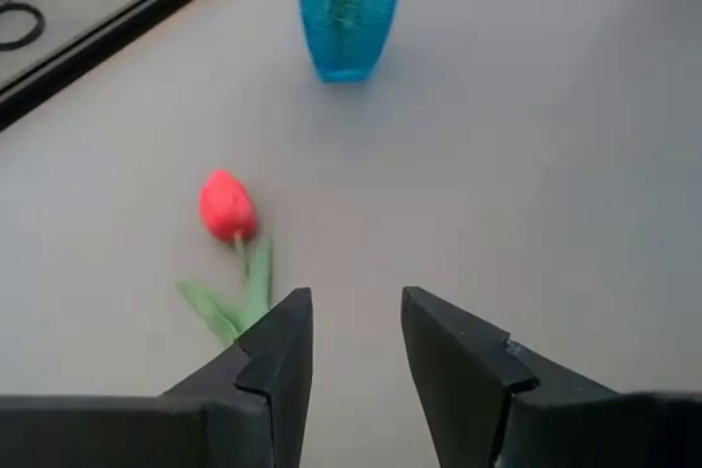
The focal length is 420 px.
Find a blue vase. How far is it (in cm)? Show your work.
Position in the image: (346, 31)
Opposite edges: (306, 41), (385, 41)
Apparent size = 385 - 306 = 79 px
Actual size: about 5.7 cm
Distance = focal length * actual size / apparent size = 420 * 5.7 / 79 = 30.3 cm
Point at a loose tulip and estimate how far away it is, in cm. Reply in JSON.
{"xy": [226, 206], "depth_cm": 25.8}
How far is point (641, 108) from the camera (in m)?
0.325
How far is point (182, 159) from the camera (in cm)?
31.5
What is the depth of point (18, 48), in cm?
172.1
